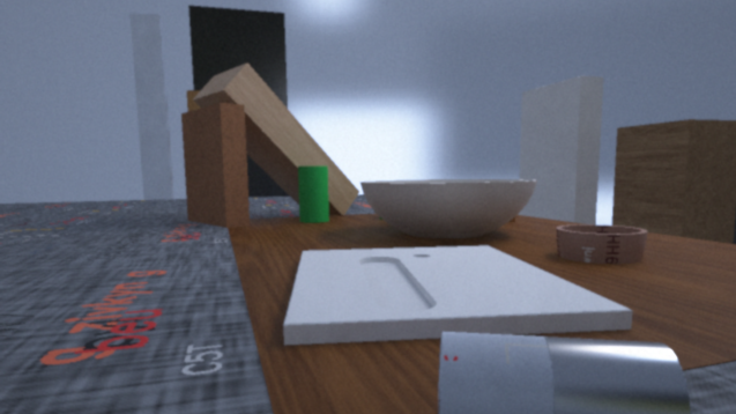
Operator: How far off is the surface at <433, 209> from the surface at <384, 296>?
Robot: 201 mm.
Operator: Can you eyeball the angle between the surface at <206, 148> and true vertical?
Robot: 0 degrees.
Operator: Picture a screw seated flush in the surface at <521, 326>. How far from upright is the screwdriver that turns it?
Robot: 90 degrees.
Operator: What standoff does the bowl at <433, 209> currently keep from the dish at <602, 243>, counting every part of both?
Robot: 59 mm.
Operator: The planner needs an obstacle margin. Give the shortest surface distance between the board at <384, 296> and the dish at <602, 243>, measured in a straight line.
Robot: 50 mm.
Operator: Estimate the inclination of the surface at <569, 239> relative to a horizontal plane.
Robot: 87 degrees.
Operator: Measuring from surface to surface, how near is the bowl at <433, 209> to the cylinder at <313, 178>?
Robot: 95 mm.
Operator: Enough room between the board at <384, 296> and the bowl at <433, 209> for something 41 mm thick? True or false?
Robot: True.
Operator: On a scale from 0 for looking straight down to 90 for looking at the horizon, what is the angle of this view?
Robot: 86 degrees.
